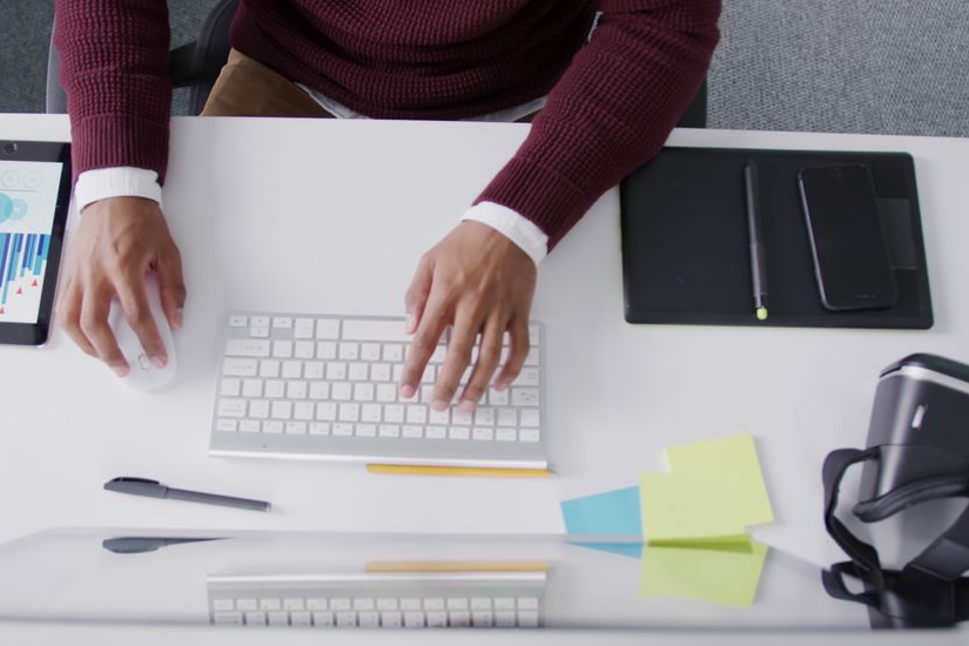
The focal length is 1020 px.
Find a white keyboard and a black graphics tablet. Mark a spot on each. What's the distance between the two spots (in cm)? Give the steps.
White keyboard: at (362, 396), depth ≈ 87.9 cm
Black graphics tablet: at (715, 241), depth ≈ 92.2 cm
Difference in the image plane ≈ 34.7 cm
Depth difference = 92.2 - 87.9 = 4.3 cm
Straight-line distance = √(difference in the image plane² + depth difference²) = √(34.7² + 4.3²) = 35.0 cm
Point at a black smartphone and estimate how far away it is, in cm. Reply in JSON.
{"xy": [847, 237], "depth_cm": 91.3}
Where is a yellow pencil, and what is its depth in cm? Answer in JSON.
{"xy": [457, 471], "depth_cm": 86.6}
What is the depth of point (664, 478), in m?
0.859
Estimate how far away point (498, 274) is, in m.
0.884
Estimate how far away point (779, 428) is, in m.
0.875
